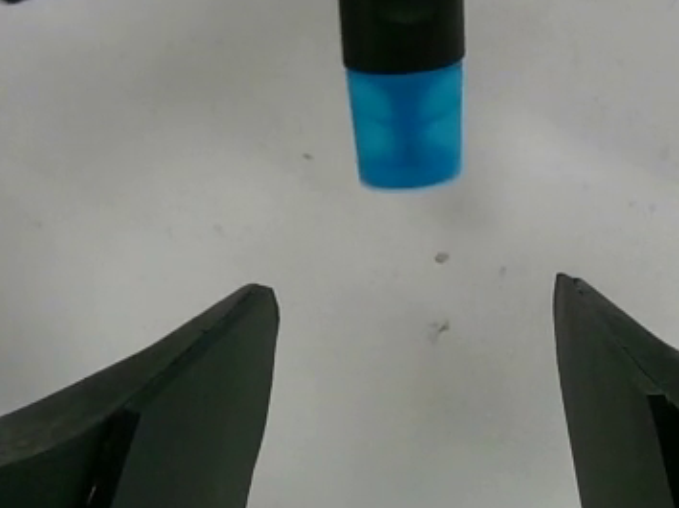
* **point <451, 252> camera range:** 11.0 inches.
* **farther from lens, point <603, 206> or point <467, 472>:** Point <467, 472>.
* **distance from camera to point <674, 428>:** 2.9 inches.
* **point <271, 449> distance from lens:** 13.3 inches.
* **distance from camera to point <451, 311>:** 11.2 inches.
* **estimated depth of point <382, 374>:** 11.9 inches.
* **3D dist point <467, 472> to point <674, 428>:** 8.9 inches.
